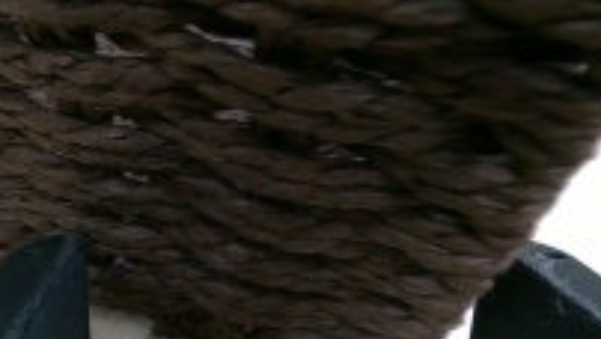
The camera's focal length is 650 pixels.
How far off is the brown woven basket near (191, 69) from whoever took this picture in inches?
approximately 2.5in
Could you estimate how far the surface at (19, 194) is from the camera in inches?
approximately 3.4in
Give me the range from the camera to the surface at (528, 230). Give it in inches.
approximately 2.6in
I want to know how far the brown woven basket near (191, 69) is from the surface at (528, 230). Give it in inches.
approximately 1.4in
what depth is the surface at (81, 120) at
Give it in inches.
approximately 2.9in
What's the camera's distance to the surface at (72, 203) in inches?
approximately 3.4in
